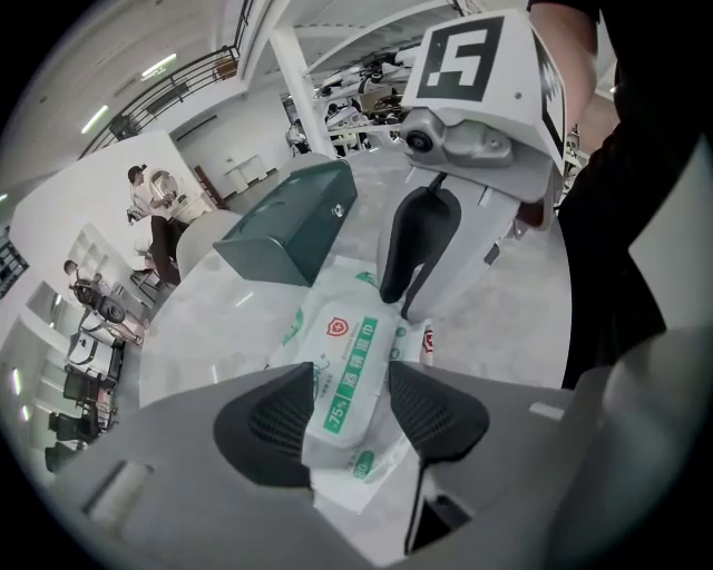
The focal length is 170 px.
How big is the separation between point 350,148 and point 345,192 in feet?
11.708

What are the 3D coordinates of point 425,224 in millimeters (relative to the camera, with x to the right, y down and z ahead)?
(56, -45, 125)

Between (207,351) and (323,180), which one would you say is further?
(323,180)

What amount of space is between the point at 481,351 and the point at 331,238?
0.239 metres

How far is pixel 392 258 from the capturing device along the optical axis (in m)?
0.126

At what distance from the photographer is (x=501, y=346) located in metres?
0.116

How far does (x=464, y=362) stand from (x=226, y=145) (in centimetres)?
604.2

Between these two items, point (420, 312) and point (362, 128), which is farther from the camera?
point (362, 128)

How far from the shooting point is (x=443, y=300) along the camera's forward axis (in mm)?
102

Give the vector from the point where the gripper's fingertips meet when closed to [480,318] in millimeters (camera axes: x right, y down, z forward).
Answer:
(114, -16, 28)

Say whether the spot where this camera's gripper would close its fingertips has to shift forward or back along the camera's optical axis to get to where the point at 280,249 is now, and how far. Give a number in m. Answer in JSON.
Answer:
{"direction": "forward", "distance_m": 0.065}

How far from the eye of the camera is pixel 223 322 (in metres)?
0.218

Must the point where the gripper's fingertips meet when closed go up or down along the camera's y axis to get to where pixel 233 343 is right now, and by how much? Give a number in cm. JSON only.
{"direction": "down", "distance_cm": 3.3}

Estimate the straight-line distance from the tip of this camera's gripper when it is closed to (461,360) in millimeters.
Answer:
86

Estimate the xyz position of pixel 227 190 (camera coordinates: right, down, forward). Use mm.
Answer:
(-3764, -2666, 3923)

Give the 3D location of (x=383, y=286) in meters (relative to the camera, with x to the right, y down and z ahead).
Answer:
(0.023, 0.005, 0.131)

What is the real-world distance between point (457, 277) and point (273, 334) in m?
0.197

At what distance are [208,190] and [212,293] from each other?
4.953 meters

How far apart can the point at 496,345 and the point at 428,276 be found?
0.102 metres

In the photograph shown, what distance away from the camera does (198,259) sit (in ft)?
1.561

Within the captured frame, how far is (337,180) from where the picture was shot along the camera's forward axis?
26.4cm

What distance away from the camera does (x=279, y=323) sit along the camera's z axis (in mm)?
194

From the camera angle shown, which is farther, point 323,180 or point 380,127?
point 380,127

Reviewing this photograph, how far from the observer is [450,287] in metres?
0.097

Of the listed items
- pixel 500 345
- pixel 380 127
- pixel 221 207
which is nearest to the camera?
pixel 500 345

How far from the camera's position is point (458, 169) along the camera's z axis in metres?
0.090

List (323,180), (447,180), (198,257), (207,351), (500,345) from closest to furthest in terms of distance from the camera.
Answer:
(447,180) → (500,345) → (207,351) → (323,180) → (198,257)
